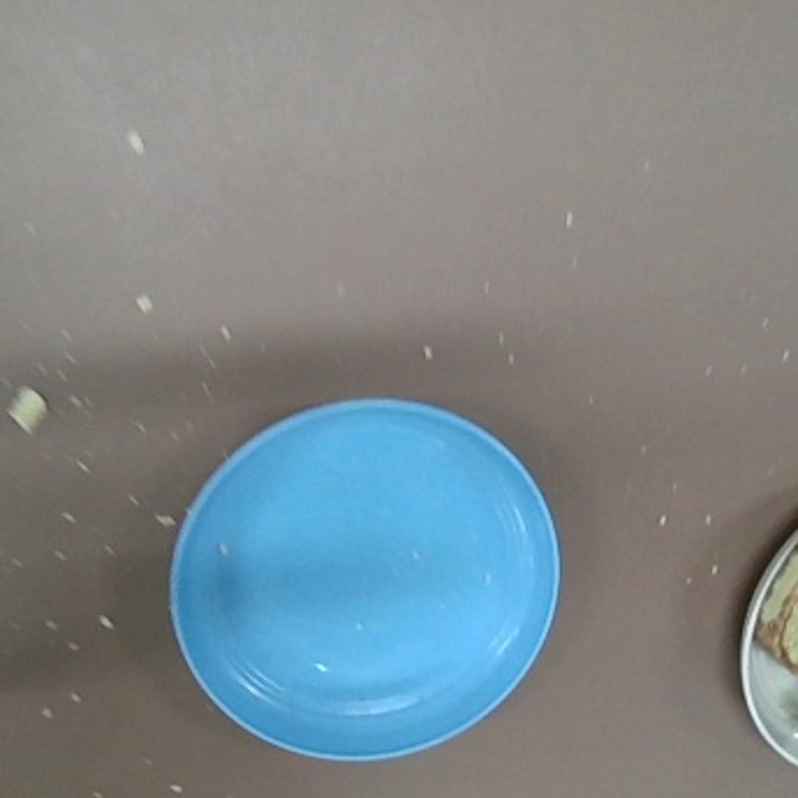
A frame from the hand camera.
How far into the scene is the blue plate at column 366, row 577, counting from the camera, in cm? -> The camera is 47.2 cm from the blue plate at column 366, row 577.
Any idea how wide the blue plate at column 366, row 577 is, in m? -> I'd put it at 0.198 m.
